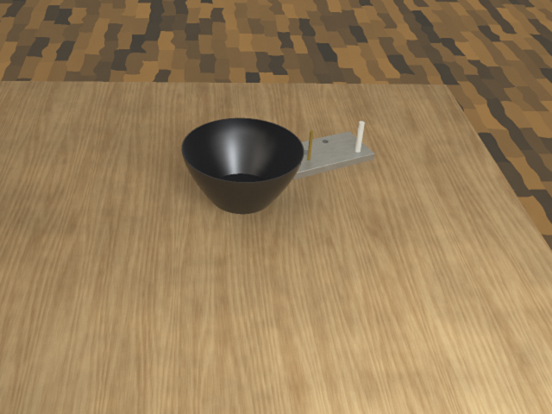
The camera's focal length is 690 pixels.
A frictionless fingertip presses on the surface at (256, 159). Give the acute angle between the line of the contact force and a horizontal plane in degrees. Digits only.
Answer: 31
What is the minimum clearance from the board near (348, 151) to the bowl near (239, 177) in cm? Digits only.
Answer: 2.6
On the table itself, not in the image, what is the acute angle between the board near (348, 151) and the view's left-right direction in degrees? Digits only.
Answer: 28
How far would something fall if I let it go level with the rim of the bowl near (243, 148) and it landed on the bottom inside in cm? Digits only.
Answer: 6.1
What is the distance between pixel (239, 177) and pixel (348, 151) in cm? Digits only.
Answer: 15.5
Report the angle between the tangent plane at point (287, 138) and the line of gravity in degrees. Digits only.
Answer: 15
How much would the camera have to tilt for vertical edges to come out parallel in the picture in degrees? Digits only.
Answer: 36
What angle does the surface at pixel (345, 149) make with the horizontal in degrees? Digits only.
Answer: 0
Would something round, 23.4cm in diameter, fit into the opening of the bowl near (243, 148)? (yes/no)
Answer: no
